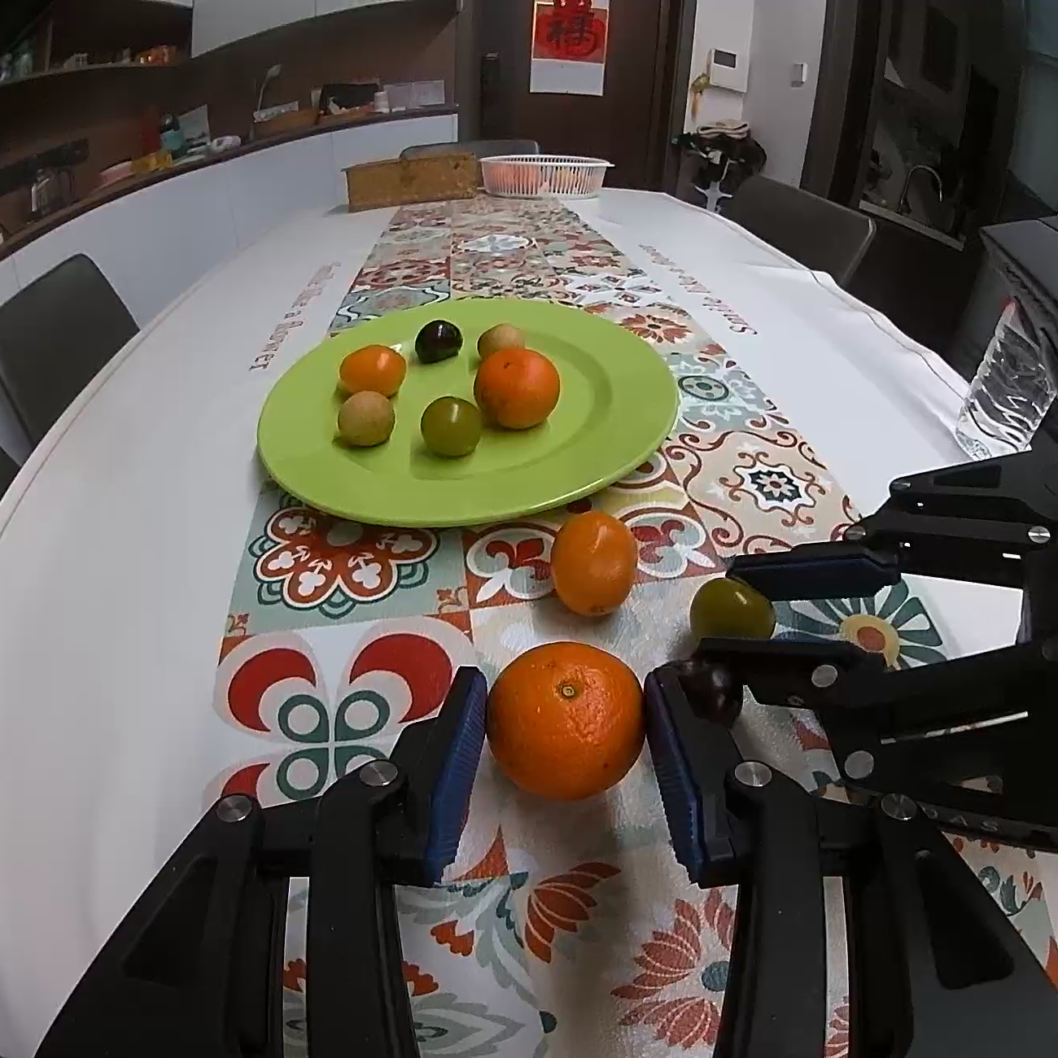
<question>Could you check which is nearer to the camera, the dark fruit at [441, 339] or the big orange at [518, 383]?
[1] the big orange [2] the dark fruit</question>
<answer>[1]</answer>
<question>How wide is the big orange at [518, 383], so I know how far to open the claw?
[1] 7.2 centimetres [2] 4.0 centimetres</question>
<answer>[2]</answer>
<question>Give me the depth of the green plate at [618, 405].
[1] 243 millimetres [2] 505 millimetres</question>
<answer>[1]</answer>
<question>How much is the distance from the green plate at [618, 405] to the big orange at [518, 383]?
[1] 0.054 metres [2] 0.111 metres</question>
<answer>[1]</answer>
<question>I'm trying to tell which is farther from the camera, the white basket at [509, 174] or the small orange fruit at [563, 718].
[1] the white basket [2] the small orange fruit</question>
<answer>[1]</answer>
